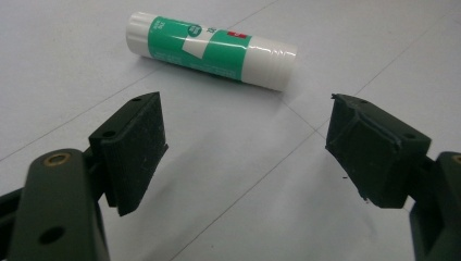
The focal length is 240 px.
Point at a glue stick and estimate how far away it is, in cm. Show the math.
Location: (250, 59)
Edges: (126, 28), (291, 69)
Size in pixels = √((291 − 126)² + (69 − 28)²) = 170 px
Physical size ≈ 9.6 cm
Depth = focal length × physical size ÷ size in pixels = 240 × 9.6 ÷ 170 = 13.6 cm
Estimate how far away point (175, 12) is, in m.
0.171
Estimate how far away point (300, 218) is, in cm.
10.8
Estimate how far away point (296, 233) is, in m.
0.105
